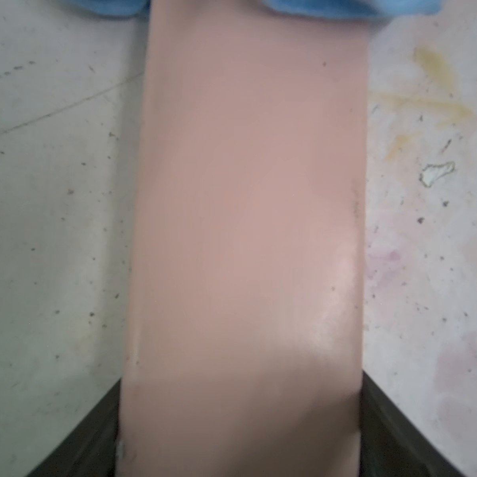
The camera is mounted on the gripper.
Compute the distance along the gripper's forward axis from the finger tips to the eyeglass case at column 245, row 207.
0.017 metres
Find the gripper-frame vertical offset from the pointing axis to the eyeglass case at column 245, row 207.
up: 0.057 metres
